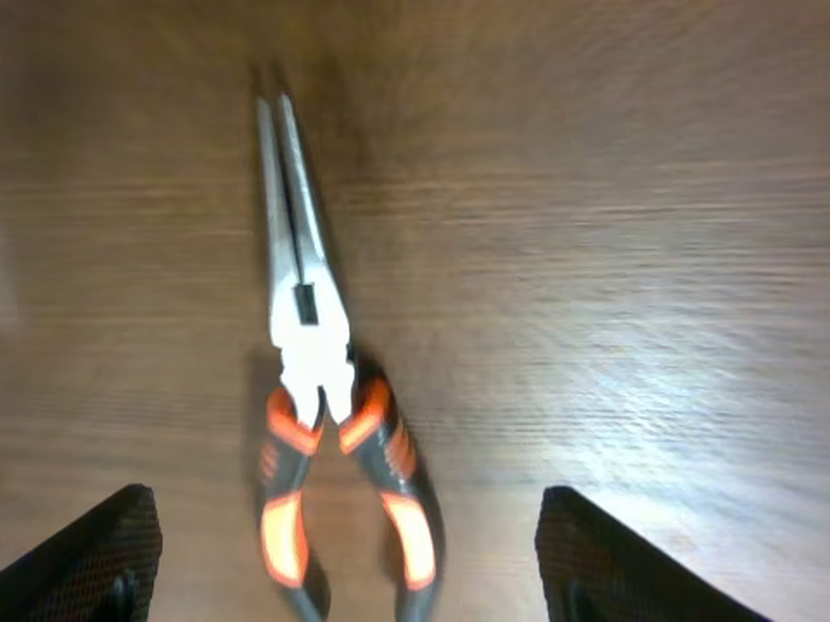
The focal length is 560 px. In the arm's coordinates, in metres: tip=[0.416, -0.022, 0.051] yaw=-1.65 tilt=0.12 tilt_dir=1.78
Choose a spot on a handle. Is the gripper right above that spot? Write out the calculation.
Handle: at (377, 443)
Where the gripper would land: (371, 334)
Gap right in the picture: about 0.004 m
Gap up in the picture: about -0.024 m
Picture right, in the arm's axes = (cos(yaw), sin(yaw)) = (cos(-1.65), sin(-1.65)) = (-0.079, -0.997)
Picture up, in the arm's axes = (-sin(yaw), cos(yaw)) = (0.997, -0.079)
Move = gap right * picture right + gap up * picture up = 0.004 * (-0.079, -0.997) + (-0.024) * (0.997, -0.079) = (-0.024, -0.002) m
Goal = tip + move = (0.416, -0.022) + (-0.024, -0.002) = (0.392, -0.024) m
Length of the move = sqrt((-0.024)^2 + (-0.002)^2) = 0.024 m
Lined up (within 0.02 m)? 0.024 >= 0.02, so no
